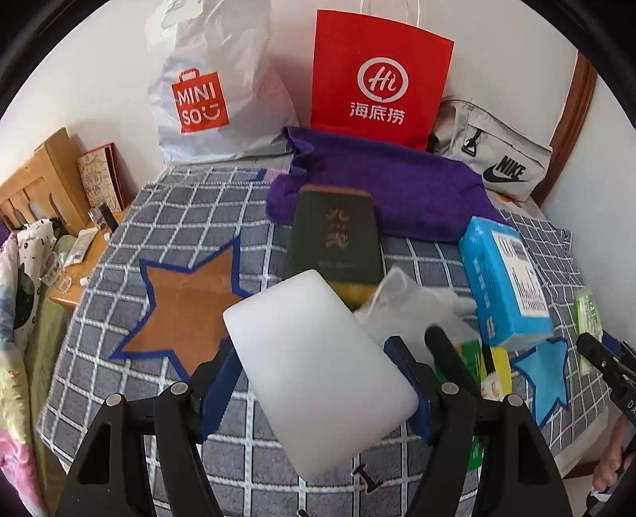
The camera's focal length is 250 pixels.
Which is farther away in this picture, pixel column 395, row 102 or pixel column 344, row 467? pixel column 395, row 102
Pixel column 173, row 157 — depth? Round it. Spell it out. thirty-six centimetres
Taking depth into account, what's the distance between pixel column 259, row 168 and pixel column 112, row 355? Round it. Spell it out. thirty-three centimetres
